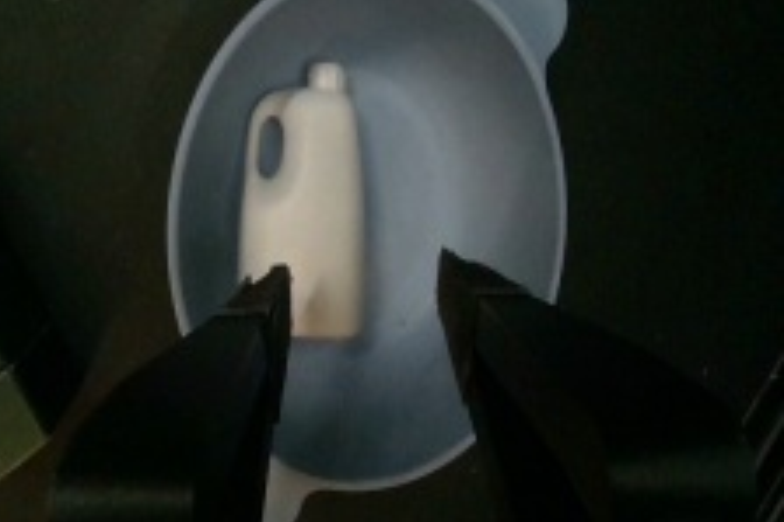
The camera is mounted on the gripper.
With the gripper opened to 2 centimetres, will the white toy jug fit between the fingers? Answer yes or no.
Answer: no
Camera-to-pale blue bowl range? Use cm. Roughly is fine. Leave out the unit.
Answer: 21
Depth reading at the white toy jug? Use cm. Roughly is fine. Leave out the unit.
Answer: 18
